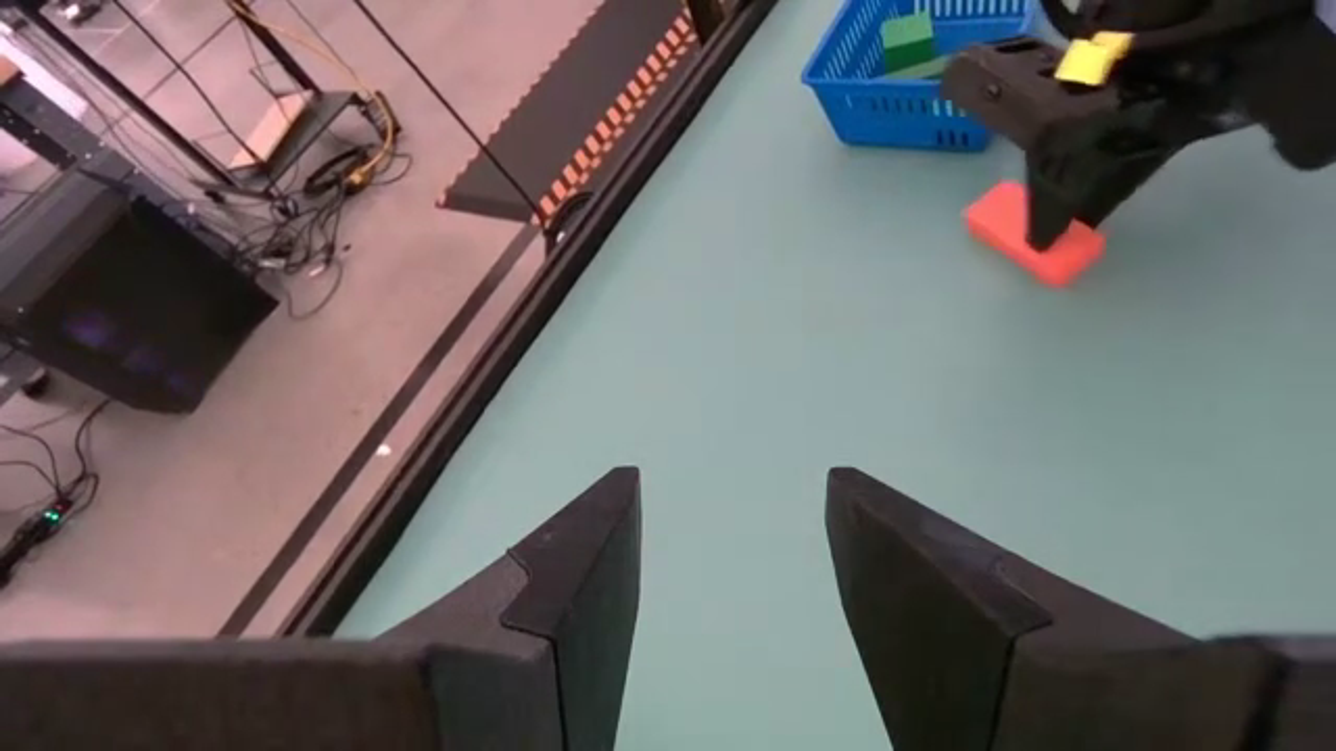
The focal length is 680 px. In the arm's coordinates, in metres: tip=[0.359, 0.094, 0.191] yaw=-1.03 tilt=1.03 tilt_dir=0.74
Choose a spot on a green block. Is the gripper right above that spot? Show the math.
Green block: at (907, 42)
Spot straight below the gripper: (862, 723)
Error right in the picture ~ 0.093 m
Error up in the picture ~ 0.367 m
Picture right, in the arm's axes = (cos(yaw), sin(yaw)) = (cos(-1.03), sin(-1.03)) = (0.515, -0.857)
Picture up, in the arm's axes = (-sin(yaw), cos(yaw)) = (0.857, 0.515)
Move = error right * picture right + error up * picture up = 0.093 * (0.515, -0.857) + 0.367 * (0.857, 0.515) = (0.362, 0.109) m
Target = tip + move = (0.359, 0.094) + (0.362, 0.109) = (0.721, 0.203) m
Length of the move = sqrt(0.362**2 + 0.109**2) = 0.378 m
Lined up (within 0.02 m)? 0.378 >= 0.02, so no
